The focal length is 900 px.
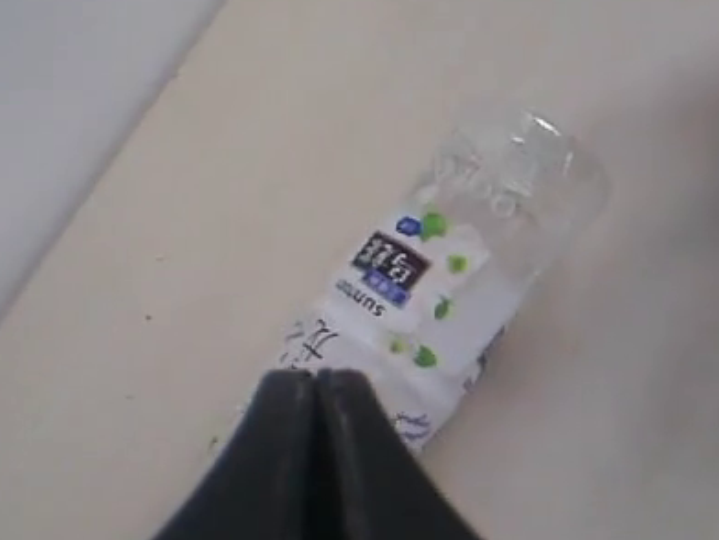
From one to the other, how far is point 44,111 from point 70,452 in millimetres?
148

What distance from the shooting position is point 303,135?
1.390 ft

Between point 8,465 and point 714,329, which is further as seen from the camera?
point 8,465

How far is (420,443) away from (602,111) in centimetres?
16.7

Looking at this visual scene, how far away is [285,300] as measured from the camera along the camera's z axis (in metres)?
0.40

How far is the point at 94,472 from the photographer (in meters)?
0.39

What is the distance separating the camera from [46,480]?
392mm

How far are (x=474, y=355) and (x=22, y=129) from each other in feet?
0.68

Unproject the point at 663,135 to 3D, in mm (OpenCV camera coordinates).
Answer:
(126, -57, 382)

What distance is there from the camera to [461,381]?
32.4 centimetres

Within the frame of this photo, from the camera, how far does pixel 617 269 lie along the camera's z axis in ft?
1.20

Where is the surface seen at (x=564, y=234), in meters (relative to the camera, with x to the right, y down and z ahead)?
(0.075, -0.013, 0.338)

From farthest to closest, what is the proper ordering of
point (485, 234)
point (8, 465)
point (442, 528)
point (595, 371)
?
point (8, 465) > point (595, 371) > point (485, 234) > point (442, 528)

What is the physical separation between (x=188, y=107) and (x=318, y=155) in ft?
0.26

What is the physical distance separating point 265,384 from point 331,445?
0.02 m

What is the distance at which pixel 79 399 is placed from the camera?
0.40 metres

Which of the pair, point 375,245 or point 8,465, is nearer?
point 375,245

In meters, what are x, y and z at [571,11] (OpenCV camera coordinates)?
(0.097, -0.118, 0.413)

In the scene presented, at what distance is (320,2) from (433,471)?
0.779 feet

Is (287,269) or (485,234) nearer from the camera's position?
(485,234)

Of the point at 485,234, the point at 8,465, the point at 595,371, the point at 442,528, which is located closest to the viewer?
the point at 442,528

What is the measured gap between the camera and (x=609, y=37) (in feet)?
1.32

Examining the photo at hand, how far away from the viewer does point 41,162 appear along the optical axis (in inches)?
15.42
